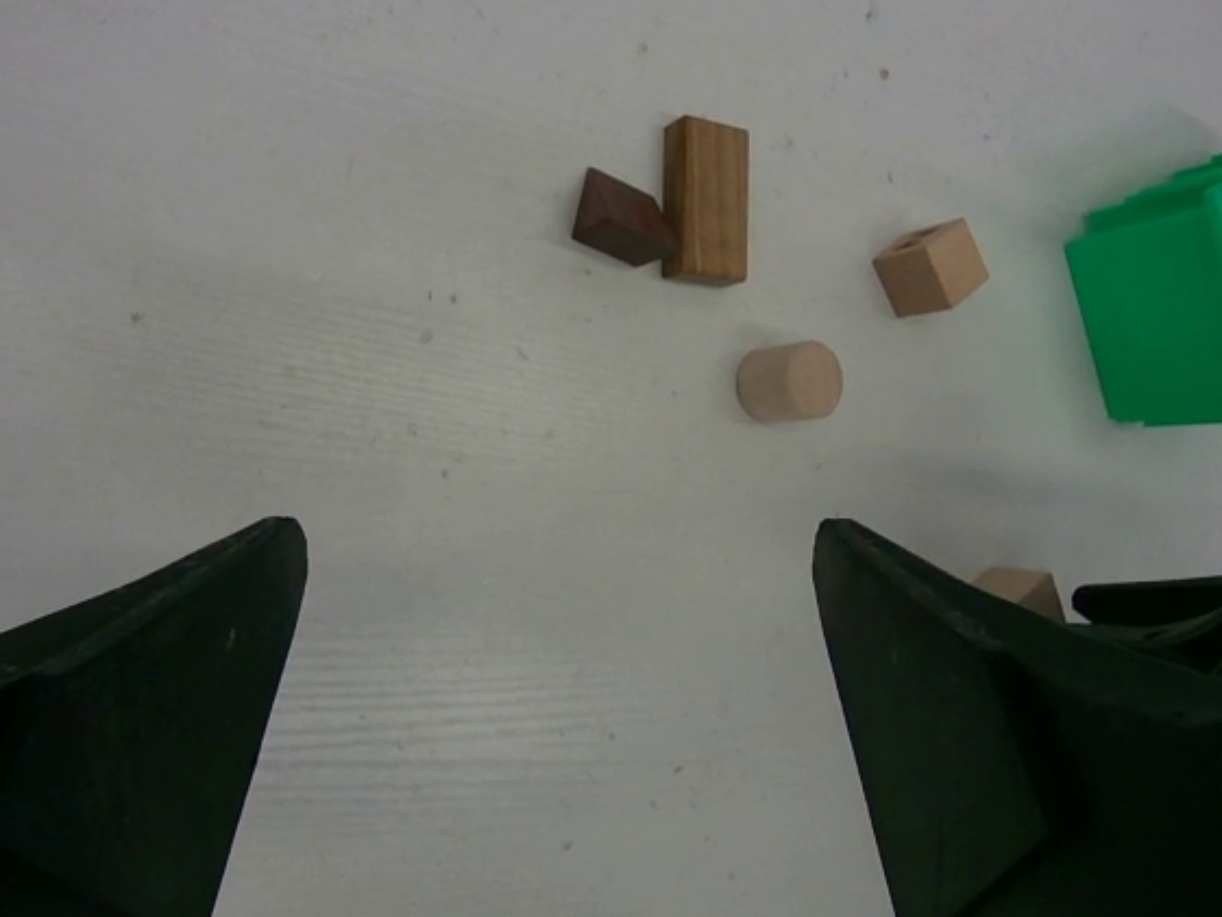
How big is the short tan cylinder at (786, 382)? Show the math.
Actual span: about 3.9 cm
Opposite edges: (737, 386), (841, 378)
Span in the image = sqrt((841 - 737)^2 + (386 - 378)^2) = 104 px
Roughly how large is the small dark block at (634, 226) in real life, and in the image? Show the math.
Actual span: about 3.8 cm
Opposite edges: (581, 203), (679, 245)
Span in the image = sqrt((679 - 581)^2 + (245 - 203)^2) = 107 px
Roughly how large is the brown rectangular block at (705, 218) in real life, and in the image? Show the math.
Actual span: about 6.1 cm
Opposite edges: (705, 281), (707, 120)
Span in the image = sqrt((707 - 705)^2 + (281 - 120)^2) = 161 px
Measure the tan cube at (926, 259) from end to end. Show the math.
Actual span: about 3.7 cm
Opposite edges: (915, 231), (947, 308)
Span in the image = sqrt((947 - 915)^2 + (308 - 231)^2) = 83 px
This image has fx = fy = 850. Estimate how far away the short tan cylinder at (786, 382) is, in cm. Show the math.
Distance from the camera = focal length * actual span / span in the image = 850 * 3.9 / 104 = 31.9 cm
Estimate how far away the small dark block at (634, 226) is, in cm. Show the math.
Distance from the camera = focal length * actual span / span in the image = 850 * 3.8 / 107 = 30.2 cm
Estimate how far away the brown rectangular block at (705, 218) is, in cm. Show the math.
Distance from the camera = focal length * actual span / span in the image = 850 * 6.1 / 161 = 32.2 cm
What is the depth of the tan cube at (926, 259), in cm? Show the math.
Distance from the camera = focal length * actual span / span in the image = 850 * 3.7 / 83 = 37.9 cm
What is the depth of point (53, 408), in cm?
22.6
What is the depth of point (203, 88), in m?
0.247
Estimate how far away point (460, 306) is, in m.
0.282
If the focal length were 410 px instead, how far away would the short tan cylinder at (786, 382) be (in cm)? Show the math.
Distance from the camera = focal length * actual span / span in the image = 410 * 3.9 / 104 = 15.4 cm
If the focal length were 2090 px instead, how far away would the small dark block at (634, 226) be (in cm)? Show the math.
Distance from the camera = focal length * actual span / span in the image = 2090 * 3.8 / 107 = 74.2 cm
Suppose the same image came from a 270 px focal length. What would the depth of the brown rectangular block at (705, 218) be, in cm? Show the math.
Distance from the camera = focal length * actual span / span in the image = 270 * 6.1 / 161 = 10.2 cm
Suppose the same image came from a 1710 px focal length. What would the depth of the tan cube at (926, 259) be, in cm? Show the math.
Distance from the camera = focal length * actual span / span in the image = 1710 * 3.7 / 83 = 76.2 cm
